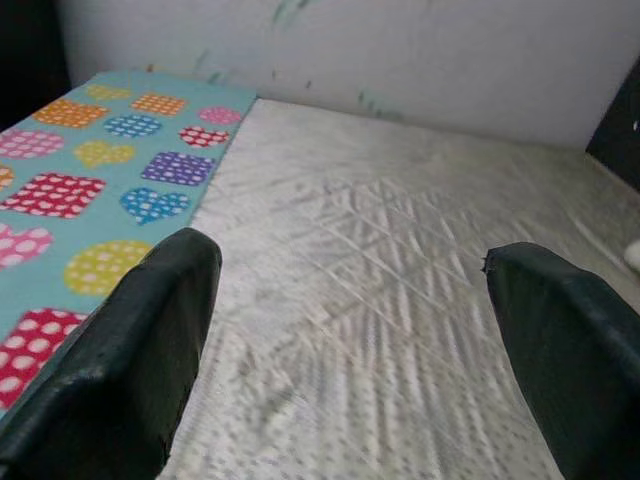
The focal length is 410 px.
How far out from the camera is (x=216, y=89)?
1.30 metres

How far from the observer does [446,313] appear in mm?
657

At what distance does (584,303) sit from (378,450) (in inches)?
17.71

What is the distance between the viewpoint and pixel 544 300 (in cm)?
7.8

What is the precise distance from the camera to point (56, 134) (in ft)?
2.99

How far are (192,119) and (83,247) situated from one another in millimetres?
564

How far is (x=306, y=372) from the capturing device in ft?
1.73

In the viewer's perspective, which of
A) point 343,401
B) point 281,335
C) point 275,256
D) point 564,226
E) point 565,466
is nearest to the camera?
point 565,466

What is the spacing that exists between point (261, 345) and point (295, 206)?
14.28 inches

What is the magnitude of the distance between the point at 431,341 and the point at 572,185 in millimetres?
874

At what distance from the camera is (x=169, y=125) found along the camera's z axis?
1.05 metres

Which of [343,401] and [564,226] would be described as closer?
[343,401]

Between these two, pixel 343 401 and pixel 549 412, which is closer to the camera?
pixel 549 412

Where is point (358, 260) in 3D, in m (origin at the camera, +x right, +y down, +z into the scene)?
(0.072, 0.042, 0.731)

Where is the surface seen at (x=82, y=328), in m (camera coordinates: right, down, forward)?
(-0.036, 0.014, 0.062)

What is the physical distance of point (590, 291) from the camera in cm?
7.2

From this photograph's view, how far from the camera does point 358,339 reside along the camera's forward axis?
1.917 feet

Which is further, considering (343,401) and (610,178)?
(610,178)

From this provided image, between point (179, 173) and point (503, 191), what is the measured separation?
816 millimetres

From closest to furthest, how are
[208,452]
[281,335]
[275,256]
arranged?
1. [208,452]
2. [281,335]
3. [275,256]

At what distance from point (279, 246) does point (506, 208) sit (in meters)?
0.60

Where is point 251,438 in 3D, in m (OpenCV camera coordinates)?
(-0.074, 0.222, 0.449)

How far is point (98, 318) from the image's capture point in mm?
63
